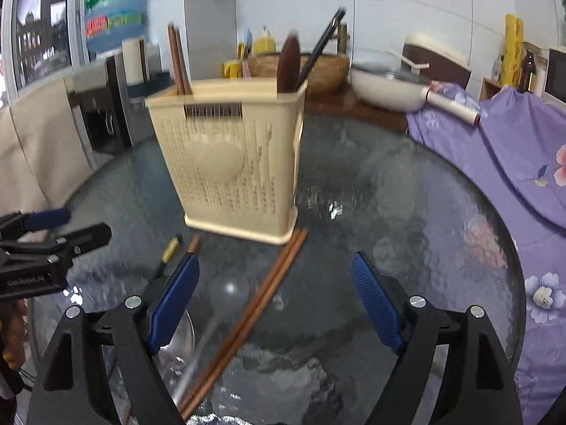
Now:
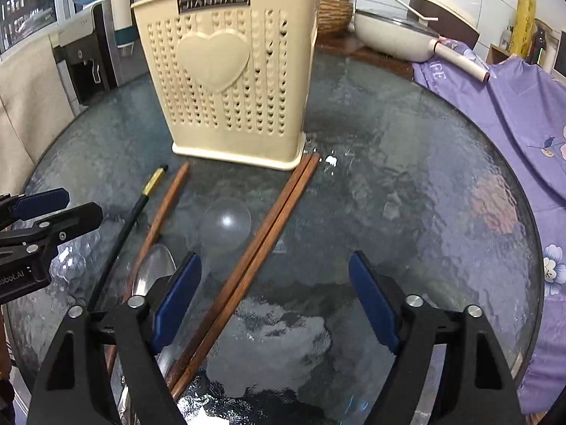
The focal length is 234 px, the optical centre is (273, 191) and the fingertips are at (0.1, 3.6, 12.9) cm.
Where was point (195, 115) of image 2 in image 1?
[203, 195]
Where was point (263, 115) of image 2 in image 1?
[258, 201]
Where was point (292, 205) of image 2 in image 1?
[284, 273]
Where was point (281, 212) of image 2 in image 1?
[275, 279]
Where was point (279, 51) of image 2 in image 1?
[267, 154]
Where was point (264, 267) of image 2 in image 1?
[262, 321]
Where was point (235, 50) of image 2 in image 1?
[233, 152]
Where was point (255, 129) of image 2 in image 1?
[253, 211]
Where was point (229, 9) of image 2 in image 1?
[226, 119]
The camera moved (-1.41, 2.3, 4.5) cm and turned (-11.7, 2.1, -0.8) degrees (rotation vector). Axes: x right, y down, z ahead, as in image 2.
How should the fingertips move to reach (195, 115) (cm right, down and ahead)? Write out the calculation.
In image 1: (203, 195)
Lens distortion: too large to triangulate
Depth: about 19.0 cm
Right of the camera: about -6.9 cm
Down from the camera: about -6.7 cm
From the fingertips = (right, down, depth) - fingertips = (-6.9, -6.7, 19.0) - (0.1, 3.6, 12.9) = (-7.0, -10.3, 6.1) cm
Between the fingers? no
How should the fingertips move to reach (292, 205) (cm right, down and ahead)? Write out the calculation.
In image 1: (284, 273)
Lens distortion: small
With the camera's turn undone = (284, 273) rotated by (11.7, -2.1, 0.8) degrees = (274, 222)
Parallax in x = 274 - 292 = -18 px
Pixels from centre = 274 - 273 = 1 px
Depth = (focal length * move right - pixels from centre * move ahead) / parallax = (234 * (-1.41) - 1 * 4.5) / (-18) = (-329.94 - 4.5) / (-18) = -334.44 / (-18) = 18.6 cm
Right of the camera = (x - centre x) * depth / focal length = (292 - 273) * 18.6 / 234 = 1.5 cm
Down from the camera = (y - centre y) * depth / focal length = (205 - 191) * 18.6 / 234 = 1.1 cm
From the fingertips = (right, down, depth) - fingertips = (1.5, 1.1, 18.6) - (0.1, 3.6, 12.9) = (1.4, -2.5, 5.7) cm
Between the fingers? no
